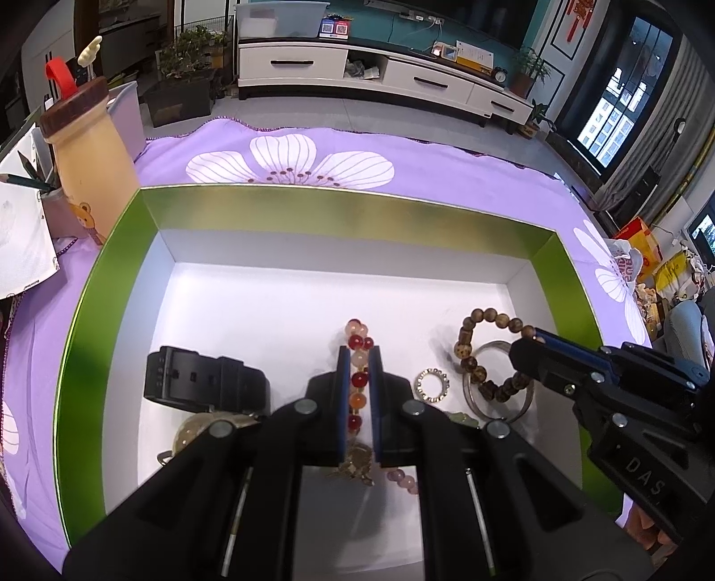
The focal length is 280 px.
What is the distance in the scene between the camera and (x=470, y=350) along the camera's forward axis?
0.154 metres

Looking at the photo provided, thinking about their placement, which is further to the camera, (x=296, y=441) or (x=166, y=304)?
(x=166, y=304)

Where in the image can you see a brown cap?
(76, 107)

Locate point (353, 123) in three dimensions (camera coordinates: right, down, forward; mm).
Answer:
(-19, -837, 1258)

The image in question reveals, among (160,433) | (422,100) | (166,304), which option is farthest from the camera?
(422,100)

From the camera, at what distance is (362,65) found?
4.147 ft

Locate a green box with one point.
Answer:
(102, 286)

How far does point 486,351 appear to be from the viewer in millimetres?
179

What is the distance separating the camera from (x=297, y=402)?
8.1cm

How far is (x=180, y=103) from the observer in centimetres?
100.2

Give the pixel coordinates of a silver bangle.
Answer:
(528, 398)

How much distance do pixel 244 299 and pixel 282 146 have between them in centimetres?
19.3

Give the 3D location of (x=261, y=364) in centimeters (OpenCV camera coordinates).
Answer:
(-5.7, 4.8, 14.9)

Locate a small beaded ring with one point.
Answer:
(431, 383)

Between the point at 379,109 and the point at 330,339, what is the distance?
1.659 metres

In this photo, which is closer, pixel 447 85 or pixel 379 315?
pixel 379 315

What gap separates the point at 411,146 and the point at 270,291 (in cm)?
26.9

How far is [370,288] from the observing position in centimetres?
19.1

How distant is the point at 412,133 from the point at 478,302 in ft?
4.634

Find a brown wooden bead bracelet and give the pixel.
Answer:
[473, 358]

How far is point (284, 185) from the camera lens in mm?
127

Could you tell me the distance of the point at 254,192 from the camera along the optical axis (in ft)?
0.419

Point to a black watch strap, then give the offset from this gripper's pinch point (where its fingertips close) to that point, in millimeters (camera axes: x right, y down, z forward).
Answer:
[201, 375], offset (-56, -2, -47)
